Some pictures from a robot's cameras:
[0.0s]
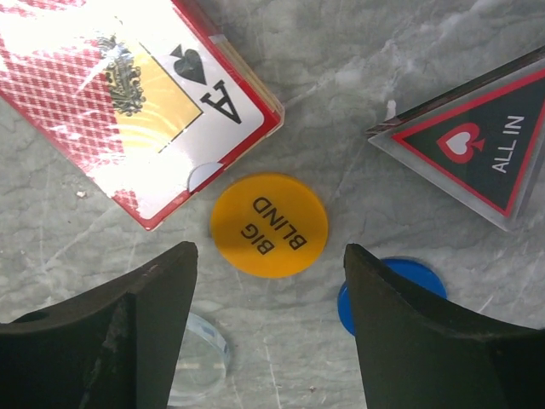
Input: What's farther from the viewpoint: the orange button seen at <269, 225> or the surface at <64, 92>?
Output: the orange button seen at <269, 225>
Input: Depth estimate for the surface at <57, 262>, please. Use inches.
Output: 6.9 inches
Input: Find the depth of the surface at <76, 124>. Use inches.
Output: 4.8 inches
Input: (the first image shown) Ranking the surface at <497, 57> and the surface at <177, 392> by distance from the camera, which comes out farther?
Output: the surface at <177, 392>
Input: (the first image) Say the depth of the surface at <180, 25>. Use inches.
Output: 4.1 inches
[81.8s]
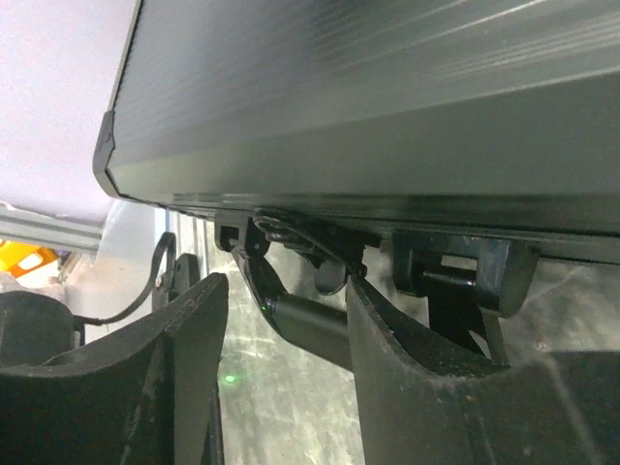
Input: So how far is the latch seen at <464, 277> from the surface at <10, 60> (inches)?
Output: 17.7 inches
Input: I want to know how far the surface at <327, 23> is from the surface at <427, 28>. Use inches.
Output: 1.2 inches
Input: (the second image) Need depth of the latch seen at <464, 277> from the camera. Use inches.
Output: 4.4 inches
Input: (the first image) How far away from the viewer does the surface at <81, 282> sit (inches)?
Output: 7.1 inches
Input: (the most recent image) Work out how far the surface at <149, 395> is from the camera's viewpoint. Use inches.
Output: 2.9 inches
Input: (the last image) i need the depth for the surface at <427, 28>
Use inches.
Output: 2.7 inches
